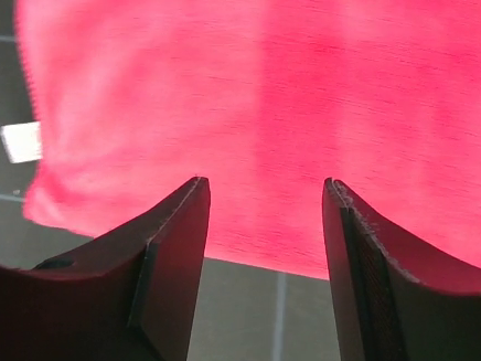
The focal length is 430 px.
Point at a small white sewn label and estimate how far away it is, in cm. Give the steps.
Position in the image: (21, 137)
Edges: (19, 124), (24, 161)
Apparent size = √((24 − 19)² + (161 − 124)²) = 37 px
Real size ≈ 2.4 cm
Depth = focal length × real size ÷ apparent size = 430 × 2.4 ÷ 37 = 27.9 cm
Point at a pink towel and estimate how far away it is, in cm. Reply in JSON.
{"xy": [460, 97], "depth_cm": 20.1}
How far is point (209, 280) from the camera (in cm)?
27.5
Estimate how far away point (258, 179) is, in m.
0.231
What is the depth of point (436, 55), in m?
0.199
